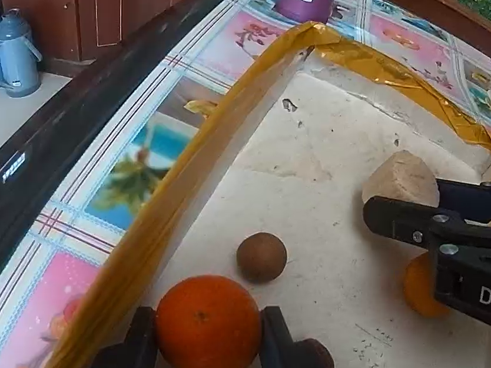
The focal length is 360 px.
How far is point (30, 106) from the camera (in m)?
1.288
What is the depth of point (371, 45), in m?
0.338
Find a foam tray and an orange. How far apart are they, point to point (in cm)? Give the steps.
Foam tray: at (306, 148), depth ≈ 20.8 cm
Orange: at (209, 328), depth ≈ 9.9 cm
Offset in the image plane ≈ 9.5 cm
Depth offset = 20.8 - 9.9 = 10.9 cm
Total distance = sqrt(offset in the image plane^2 + depth offset^2) = sqrt(9.5^2 + 10.9^2) = 14.5 cm
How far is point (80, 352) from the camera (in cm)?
9.9
